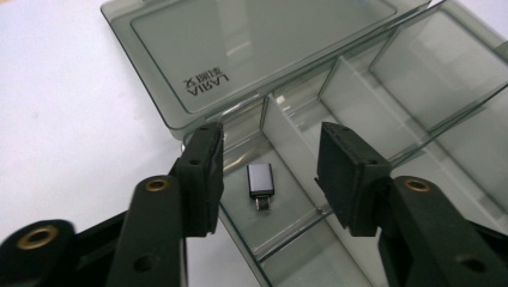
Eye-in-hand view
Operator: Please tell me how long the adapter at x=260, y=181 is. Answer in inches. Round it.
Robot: Around 1 inch
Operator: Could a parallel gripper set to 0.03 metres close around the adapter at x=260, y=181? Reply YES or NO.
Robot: YES
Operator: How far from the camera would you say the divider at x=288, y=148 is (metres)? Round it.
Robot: Around 0.14 metres
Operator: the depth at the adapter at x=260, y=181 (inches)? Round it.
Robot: Around 6 inches
